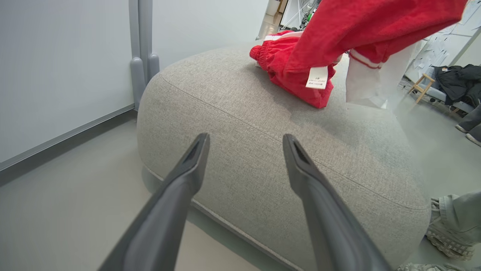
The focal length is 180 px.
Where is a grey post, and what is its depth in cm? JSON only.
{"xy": [141, 57], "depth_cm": 57.3}
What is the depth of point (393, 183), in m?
0.26
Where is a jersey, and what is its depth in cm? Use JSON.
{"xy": [368, 26], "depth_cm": 20.7}
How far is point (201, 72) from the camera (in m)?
0.34
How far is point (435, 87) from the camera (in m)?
2.23
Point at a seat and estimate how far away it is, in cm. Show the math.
Position in the image: (263, 150)
Endpoints: (169, 66), (422, 235)
Apparent span = sqrt((422 - 169)^2 + (235 - 66)^2) = 304 px
Physical span: about 50.1 cm
Distance = focal length * physical span / apparent span = 180 * 50.1 / 304 = 29.7 cm
